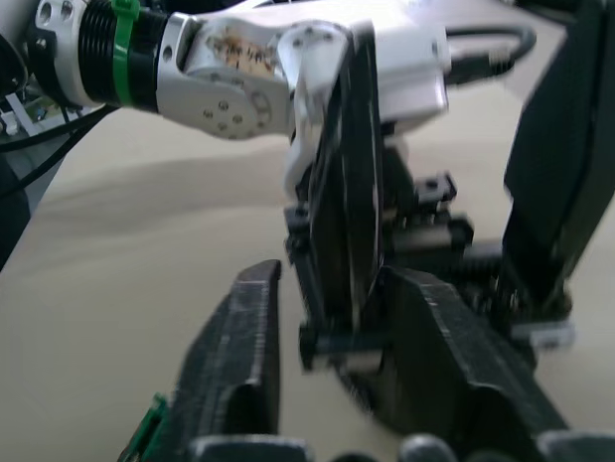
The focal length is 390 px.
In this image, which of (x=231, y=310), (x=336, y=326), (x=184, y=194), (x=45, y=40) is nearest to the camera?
(x=231, y=310)

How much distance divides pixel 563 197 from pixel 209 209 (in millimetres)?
201

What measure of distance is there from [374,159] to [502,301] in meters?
0.051

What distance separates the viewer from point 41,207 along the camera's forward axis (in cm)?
25.2

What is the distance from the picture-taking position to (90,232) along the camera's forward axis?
23.1 centimetres

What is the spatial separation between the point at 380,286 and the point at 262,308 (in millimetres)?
34

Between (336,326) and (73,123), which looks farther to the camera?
(73,123)

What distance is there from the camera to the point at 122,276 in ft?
0.668

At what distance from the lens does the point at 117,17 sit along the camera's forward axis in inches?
8.19

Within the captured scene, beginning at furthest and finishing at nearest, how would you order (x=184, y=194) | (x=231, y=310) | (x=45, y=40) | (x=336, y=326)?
(x=184, y=194) > (x=45, y=40) > (x=336, y=326) > (x=231, y=310)

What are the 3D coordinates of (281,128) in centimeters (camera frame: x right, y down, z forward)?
(-1.5, -6.2, 23.5)

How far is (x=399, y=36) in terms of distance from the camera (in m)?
0.116

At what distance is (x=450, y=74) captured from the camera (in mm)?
132

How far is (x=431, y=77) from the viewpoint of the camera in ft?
0.392

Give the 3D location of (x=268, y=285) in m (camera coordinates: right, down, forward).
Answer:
(-0.008, 0.012, 0.087)

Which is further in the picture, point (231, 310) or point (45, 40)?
point (45, 40)

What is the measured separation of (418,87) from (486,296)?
6.6 cm

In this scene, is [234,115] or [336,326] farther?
[234,115]

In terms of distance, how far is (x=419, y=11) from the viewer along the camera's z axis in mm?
551

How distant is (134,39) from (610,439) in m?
0.246

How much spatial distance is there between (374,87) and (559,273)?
0.187 feet

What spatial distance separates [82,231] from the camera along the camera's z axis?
232 mm

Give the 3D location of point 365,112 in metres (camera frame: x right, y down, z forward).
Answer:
(0.011, -0.023, 0.075)
